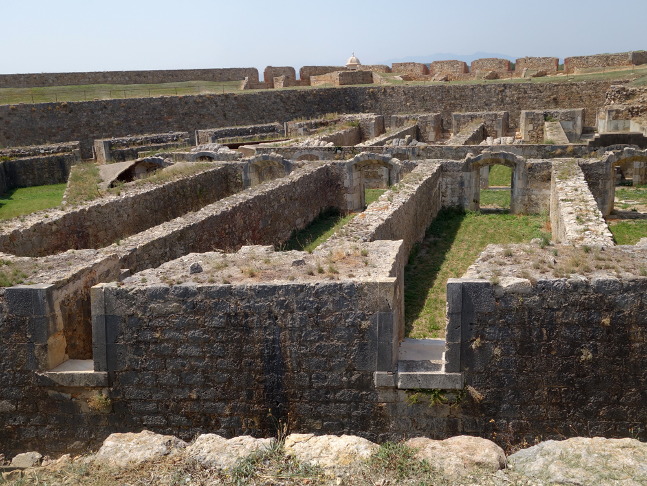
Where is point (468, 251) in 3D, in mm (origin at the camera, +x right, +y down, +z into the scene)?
(3447, 193, 13670)

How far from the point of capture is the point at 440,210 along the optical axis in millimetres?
17869

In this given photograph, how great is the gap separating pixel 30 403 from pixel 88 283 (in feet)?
5.09

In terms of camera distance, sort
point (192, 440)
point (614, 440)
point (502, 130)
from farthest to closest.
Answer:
1. point (502, 130)
2. point (192, 440)
3. point (614, 440)

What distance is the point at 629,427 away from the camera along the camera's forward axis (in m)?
5.97

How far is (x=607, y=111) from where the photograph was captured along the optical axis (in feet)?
98.4

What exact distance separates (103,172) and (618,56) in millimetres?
36261

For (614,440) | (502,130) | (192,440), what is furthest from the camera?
(502,130)

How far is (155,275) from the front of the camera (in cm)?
661

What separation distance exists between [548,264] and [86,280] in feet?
18.1

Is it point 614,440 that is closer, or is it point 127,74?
point 614,440

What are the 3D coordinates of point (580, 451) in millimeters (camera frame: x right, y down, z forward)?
(1814, 1472, 4066)

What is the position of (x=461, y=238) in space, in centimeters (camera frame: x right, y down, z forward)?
(359, -11, 1490)

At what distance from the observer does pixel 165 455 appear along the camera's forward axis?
4.39 meters

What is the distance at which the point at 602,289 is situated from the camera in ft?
19.0

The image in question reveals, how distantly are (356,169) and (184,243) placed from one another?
30.2 feet

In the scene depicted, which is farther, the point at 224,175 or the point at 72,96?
the point at 72,96

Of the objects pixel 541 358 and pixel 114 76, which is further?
pixel 114 76

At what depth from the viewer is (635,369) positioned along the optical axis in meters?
5.88

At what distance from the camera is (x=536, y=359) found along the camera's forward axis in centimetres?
596

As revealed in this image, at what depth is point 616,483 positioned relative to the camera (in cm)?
367

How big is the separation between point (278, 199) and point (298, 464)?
35.1ft

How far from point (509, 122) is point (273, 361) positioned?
35.2 meters
